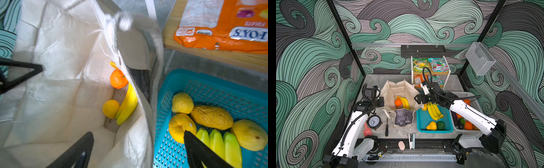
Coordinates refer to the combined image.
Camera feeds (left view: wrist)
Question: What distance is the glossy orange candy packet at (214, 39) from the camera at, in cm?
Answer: 14.8

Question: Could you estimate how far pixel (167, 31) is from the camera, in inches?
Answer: 7.4

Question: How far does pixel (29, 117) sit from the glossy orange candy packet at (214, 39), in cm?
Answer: 38.4

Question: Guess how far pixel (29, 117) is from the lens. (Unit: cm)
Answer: 20.4

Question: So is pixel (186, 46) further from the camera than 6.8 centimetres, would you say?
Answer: Yes.

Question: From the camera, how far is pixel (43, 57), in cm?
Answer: 22.1

